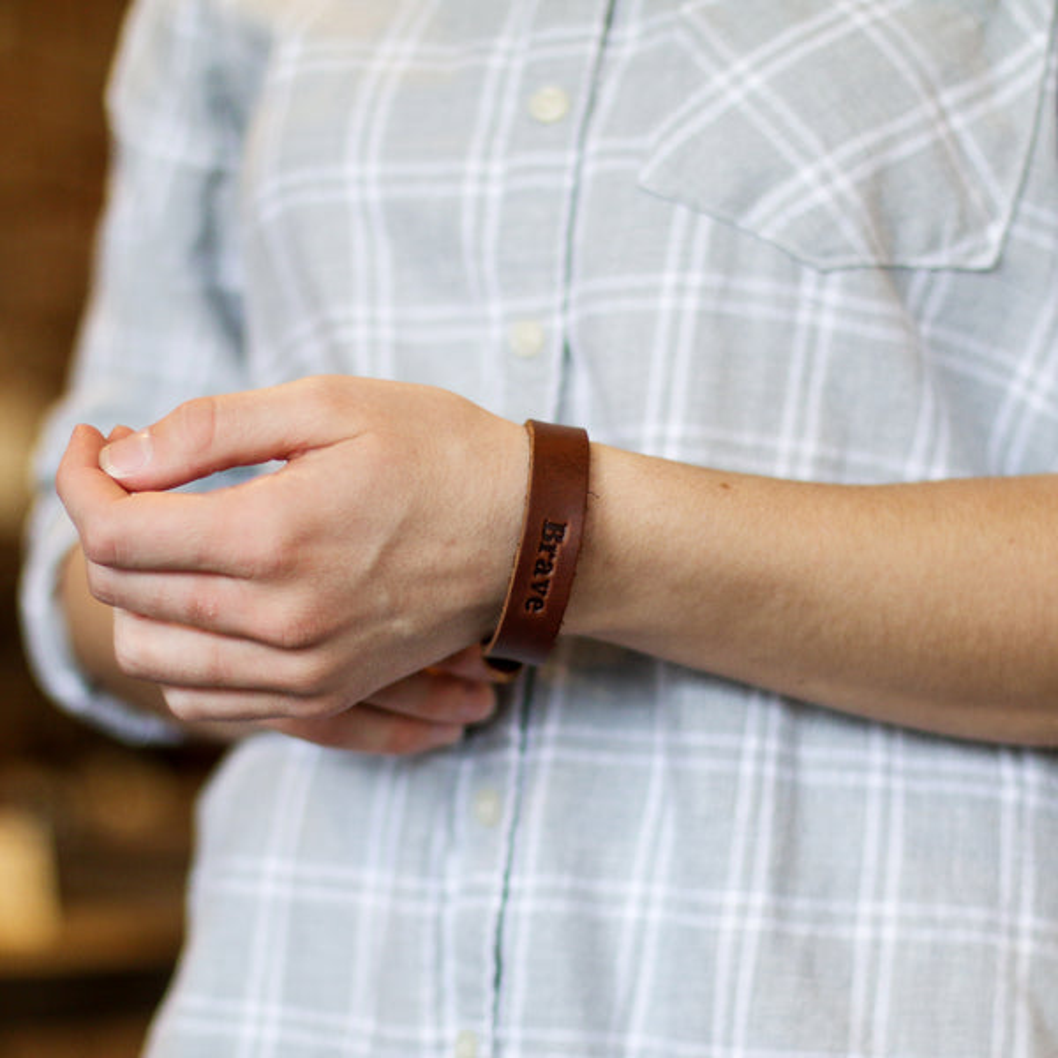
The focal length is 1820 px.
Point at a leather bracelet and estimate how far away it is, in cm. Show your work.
Position in the image: (543, 547)
Opposite edges: (515, 667), (568, 427)
Apparent span = √((568 - 515)² + (667 - 427)²) = 246 px
Actual span ≈ 5.9 cm
Depth = focal length × actual span / apparent span = 1820 × 5.9 / 246 = 43.7 cm
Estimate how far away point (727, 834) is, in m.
0.486
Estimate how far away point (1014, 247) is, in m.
0.500
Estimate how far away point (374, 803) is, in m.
0.542
